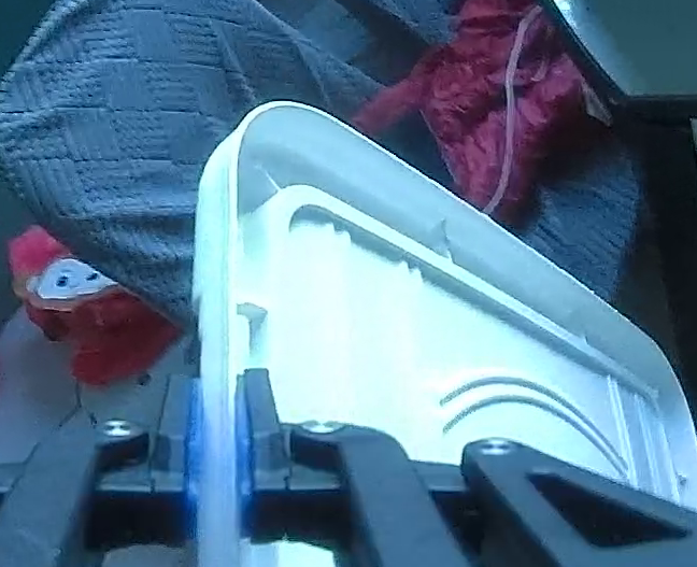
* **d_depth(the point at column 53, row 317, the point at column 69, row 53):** 0.296 m
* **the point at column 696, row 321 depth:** 0.813 m
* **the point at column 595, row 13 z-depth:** 0.523 m
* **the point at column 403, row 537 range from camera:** 0.074 m
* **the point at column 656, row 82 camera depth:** 0.469 m
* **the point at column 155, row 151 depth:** 0.815 m
